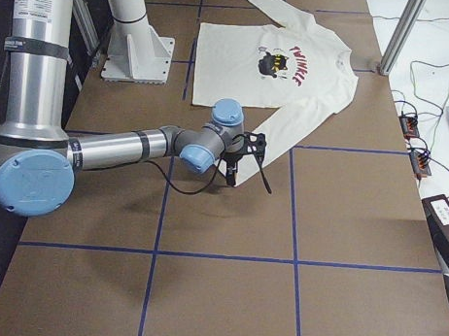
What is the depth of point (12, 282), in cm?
97.3
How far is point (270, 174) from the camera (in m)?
1.172
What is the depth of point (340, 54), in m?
1.503
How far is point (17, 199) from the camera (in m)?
0.561
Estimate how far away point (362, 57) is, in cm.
149.9
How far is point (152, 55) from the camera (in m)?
1.447
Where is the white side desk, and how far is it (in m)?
(428, 67), 1.620 m
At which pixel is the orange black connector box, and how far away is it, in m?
(408, 123), 1.382 m
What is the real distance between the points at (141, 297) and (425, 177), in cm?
104.0
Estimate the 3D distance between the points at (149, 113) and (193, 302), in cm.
68.1
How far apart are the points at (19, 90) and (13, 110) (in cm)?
3.3
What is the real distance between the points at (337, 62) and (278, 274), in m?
0.910
